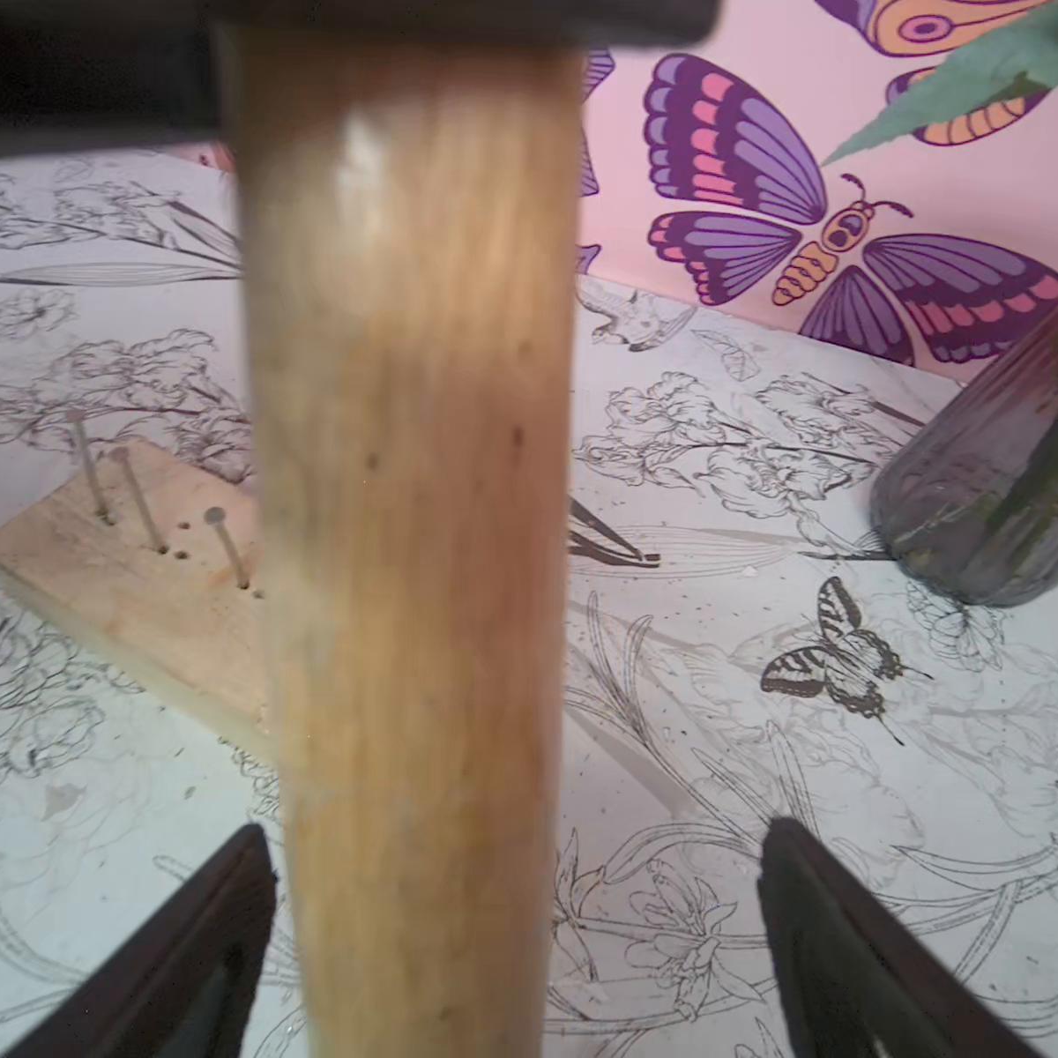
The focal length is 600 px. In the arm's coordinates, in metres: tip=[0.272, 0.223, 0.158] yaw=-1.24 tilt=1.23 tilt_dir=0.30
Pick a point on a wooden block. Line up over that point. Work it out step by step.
Wooden block: at (159, 611)
Spot straight below the gripper: (521, 859)
Error right in the picture ≈ -0.137 m
Error up in the picture ≈ 0.109 m
Picture right, in the arm's axes = (cos(yaw), sin(yaw)) = (cos(-1.24), sin(-1.24)) = (0.325, -0.946)
Picture up, in the arm's axes = (-sin(yaw), cos(yaw)) = (0.946, 0.325)
Move = error right × picture right + error up × picture up = -0.137 × (0.325, -0.946) + 0.109 × (0.946, 0.325) = (0.059, 0.165) m
New position = tip + move = (0.272, 0.223) + (0.059, 0.165) = (0.331, 0.388) m
Distance to move = √(0.059² + 0.165²) = 0.175 m
Lined up to begin with (within 0.02 m)? 0.175 ≥ 0.02, so no
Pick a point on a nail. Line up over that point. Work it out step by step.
Nail: at (123, 457)
Spot straight below the gripper: (521, 859)
Error right in the picture ≈ -0.184 m
Error up in the picture ≈ 0.188 m
Picture right, in the arm's axes = (cos(yaw), sin(yaw)) = (cos(-1.24), sin(-1.24)) = (0.325, -0.946)
Picture up, in the arm's axes = (-sin(yaw), cos(yaw)) = (0.946, 0.325)
Move = error right × picture right + error up × picture up = -0.184 × (0.325, -0.946) + 0.188 × (0.946, 0.325) = (0.118, 0.235) m
New position = tip + move = (0.272, 0.223) + (0.118, 0.235) = (0.390, 0.458) m
Distance to move = √(0.118² + 0.235²) = 0.263 m
Lined up to begin with (within 0.02 m)? 0.263 ≥ 0.02, so no
